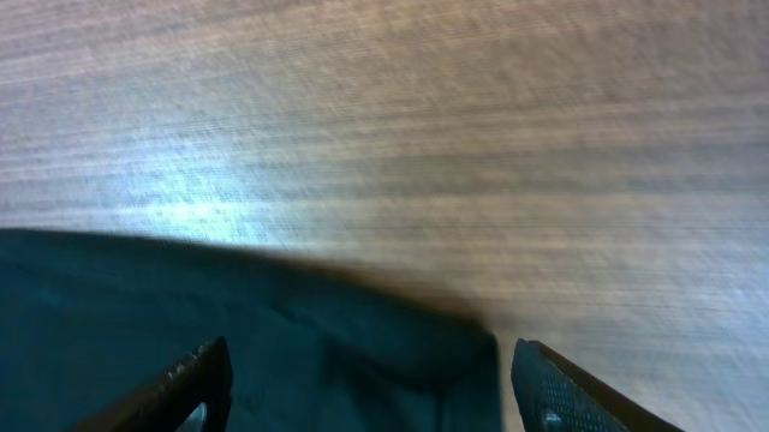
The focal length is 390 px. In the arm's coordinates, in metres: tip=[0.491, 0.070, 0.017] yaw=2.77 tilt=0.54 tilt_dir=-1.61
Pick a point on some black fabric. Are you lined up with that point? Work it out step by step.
Black fabric: at (353, 361)
Spot straight below the gripper: (395, 335)
Gap right in the picture ≈ -0.013 m
Gap up in the picture ≈ -0.010 m
Picture right, in the arm's axes = (cos(yaw), sin(yaw)) = (cos(2.77), sin(2.77)) = (-0.932, 0.363)
Picture up, in the arm's axes = (-sin(yaw), cos(yaw)) = (-0.363, -0.932)
Move = gap right · picture right + gap up · picture up = -0.013 · (-0.932, 0.363) + (-0.010) · (-0.363, -0.932) = (0.016, 0.005) m
New position = tip + move = (0.491, 0.070) + (0.016, 0.005) = (0.507, 0.075) m
Distance to move = √(0.016² + 0.005²) = 0.017 m
Lined up (within 0.02 m)? 0.017 < 0.02, so yes
